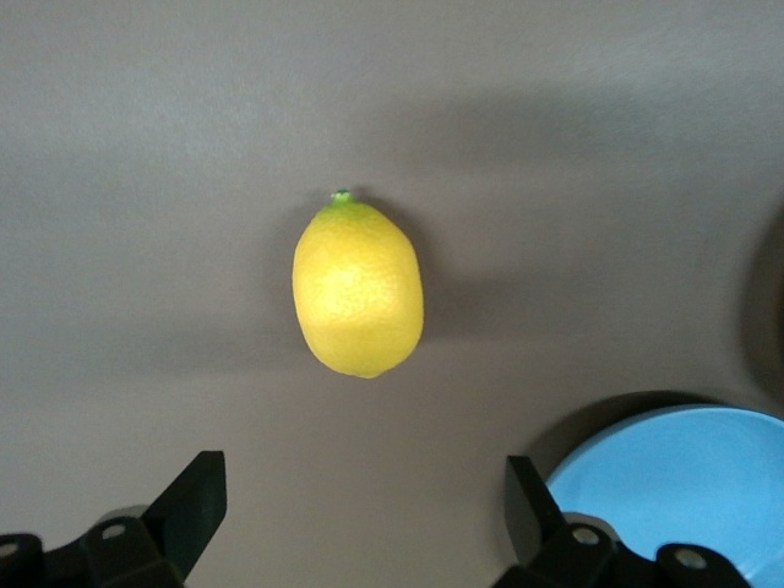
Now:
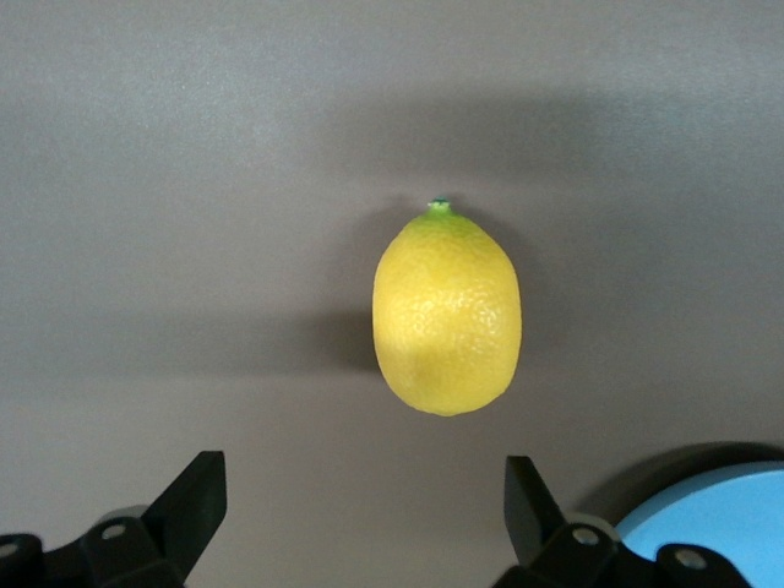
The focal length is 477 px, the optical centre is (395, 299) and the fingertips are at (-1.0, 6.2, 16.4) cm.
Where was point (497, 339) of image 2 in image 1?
[390, 303]
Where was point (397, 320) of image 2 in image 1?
[306, 294]
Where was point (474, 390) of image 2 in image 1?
[378, 349]
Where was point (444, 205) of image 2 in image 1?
[345, 194]
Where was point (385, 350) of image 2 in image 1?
[303, 322]
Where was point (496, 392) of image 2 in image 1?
[403, 351]
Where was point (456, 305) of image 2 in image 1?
[350, 277]
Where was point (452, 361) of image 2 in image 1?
[353, 325]
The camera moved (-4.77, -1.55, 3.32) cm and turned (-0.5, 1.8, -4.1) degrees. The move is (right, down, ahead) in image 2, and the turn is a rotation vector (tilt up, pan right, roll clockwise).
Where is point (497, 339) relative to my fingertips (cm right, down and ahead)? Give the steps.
Same point in image 1: (390, 303)
Lens distortion: small
Corrected for the turn = (390, 303) rotated by (0.5, -1.8, 4.1) degrees = (375, 298)
Parallax in x = 375 - 497 = -122 px
Pixels from centre = 375 - 395 = -20 px
Depth = (focal length · move right - pixels from centre · move ahead) / parallax = (477 · (-4.77) - (-20) · 3.32) / (-122) = (-2275.29 - (-66.4)) / (-122) = -2208.89 / (-122) = 18.1 cm
Right of the camera = (x - centre x) · depth / focal length = (497 - 395) · 18.1 / 477 = 3.9 cm
Down from the camera = (y - centre y) · depth / focal length = (339 - 299) · 18.1 / 477 = 1.5 cm
From the fingertips = (right, down, depth) - fingertips = (3.9, 1.5, 18.1) - (-1.0, 6.2, 16.4) = (4.9, -4.7, 1.7) cm
Between the fingers? no
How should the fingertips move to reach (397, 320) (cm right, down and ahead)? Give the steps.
Same point in image 1: (306, 294)
Lens distortion: small
Corrected for the turn = (306, 294) rotated by (0.5, -1.8, 4.1) degrees = (291, 283)
Parallax in x = 291 - 397 = -106 px
Pixels from centre = 291 - 395 = -104 px
Depth = (focal length · move right - pixels from centre · move ahead) / parallax = (477 · (-4.77) - (-104) · 3.32) / (-106) = (-2275.29 - (-345.28)) / (-106) = -1930.01 / (-106) = 18.2 cm
Right of the camera = (x - centre x) · depth / focal length = (397 - 395) · 18.2 / 477 = 0.1 cm
Down from the camera = (y - centre y) · depth / focal length = (320 - 299) · 18.2 / 477 = 0.8 cm
From the fingertips = (right, down, depth) - fingertips = (0.1, 0.8, 18.2) - (-1.0, 6.2, 16.4) = (1.1, -5.4, 1.8) cm
Between the fingers? no
